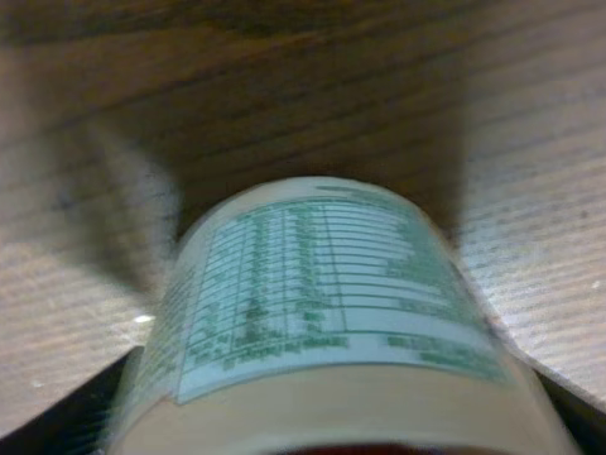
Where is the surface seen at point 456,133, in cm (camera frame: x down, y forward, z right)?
(-1.9, 8.2, 3.1)

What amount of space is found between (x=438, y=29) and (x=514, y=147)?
30mm

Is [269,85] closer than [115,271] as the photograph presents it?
Yes

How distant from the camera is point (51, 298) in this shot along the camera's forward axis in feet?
0.331

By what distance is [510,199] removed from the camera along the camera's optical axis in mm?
91

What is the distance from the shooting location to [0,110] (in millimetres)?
76

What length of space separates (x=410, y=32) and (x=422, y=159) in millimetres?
25

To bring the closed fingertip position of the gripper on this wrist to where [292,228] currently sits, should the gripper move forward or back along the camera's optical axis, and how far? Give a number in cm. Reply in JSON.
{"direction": "back", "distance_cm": 2.1}

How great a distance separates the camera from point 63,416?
0.213ft

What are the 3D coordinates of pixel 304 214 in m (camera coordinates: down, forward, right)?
(-0.002, 0.076, 0.000)

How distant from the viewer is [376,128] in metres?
0.081

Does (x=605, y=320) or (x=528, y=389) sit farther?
(x=605, y=320)

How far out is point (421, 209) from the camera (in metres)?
0.092

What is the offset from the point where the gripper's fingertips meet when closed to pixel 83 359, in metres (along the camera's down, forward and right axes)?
(0.002, 0.018, -0.060)

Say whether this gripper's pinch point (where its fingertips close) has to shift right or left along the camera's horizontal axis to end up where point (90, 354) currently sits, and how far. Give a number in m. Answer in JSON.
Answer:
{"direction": "left", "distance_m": 0.058}

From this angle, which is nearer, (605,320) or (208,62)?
(208,62)

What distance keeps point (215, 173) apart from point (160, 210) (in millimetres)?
15

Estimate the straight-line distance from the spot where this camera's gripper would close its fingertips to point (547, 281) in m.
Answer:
0.067

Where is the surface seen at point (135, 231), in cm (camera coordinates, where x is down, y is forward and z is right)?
(0.1, 9.2, -3.8)

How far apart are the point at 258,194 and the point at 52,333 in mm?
70

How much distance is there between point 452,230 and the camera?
95 millimetres

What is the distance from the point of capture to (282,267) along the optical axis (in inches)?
2.62

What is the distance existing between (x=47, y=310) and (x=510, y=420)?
10.5 centimetres

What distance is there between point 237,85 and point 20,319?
0.083 metres

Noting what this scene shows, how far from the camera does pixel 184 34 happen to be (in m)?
0.071
